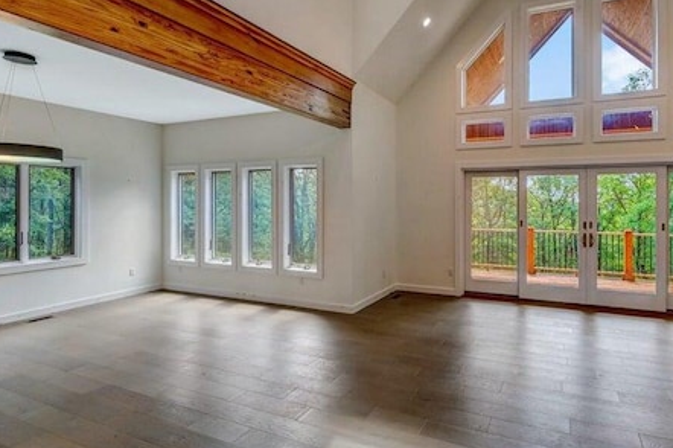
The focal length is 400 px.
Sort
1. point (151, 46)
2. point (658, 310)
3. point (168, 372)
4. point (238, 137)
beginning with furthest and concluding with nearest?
1. point (238, 137)
2. point (658, 310)
3. point (168, 372)
4. point (151, 46)

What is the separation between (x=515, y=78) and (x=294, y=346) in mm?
4865

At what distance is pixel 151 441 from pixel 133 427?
0.26m

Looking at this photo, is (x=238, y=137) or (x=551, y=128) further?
(x=238, y=137)

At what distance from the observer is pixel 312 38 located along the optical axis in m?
4.40

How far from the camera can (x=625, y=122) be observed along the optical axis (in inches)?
199

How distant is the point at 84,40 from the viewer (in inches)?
96.5

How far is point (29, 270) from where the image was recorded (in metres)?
5.97

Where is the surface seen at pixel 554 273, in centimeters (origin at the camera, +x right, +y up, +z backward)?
(331, -73, -573)

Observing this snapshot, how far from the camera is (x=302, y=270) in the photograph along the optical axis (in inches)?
240

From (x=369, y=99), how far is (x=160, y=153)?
4.11 metres

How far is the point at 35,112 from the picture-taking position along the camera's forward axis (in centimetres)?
593

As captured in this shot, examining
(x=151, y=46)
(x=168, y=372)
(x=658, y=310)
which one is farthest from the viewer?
(x=658, y=310)

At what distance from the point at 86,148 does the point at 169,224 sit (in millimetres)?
1757

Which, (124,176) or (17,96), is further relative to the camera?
(124,176)

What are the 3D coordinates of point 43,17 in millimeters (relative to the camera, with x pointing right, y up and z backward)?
(-1515, 1092, -2229)

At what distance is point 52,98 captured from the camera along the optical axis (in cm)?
578

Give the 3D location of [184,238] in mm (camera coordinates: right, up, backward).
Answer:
(-2642, -223, -7546)

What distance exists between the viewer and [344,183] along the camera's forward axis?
550 cm

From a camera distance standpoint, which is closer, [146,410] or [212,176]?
[146,410]

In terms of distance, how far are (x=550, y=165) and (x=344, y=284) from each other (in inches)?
135

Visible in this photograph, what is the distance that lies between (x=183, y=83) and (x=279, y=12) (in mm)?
1563

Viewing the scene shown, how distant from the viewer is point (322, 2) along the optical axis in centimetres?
446
